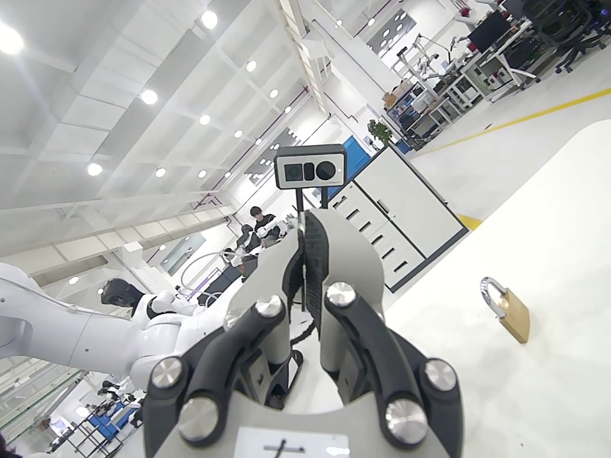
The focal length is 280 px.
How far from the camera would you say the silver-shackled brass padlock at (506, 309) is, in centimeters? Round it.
Along the camera's viewing axis, the silver-shackled brass padlock at (506, 309) is 27 cm out.
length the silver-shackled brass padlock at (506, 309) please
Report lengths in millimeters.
Along its longest axis, the silver-shackled brass padlock at (506, 309) measures 64 mm.
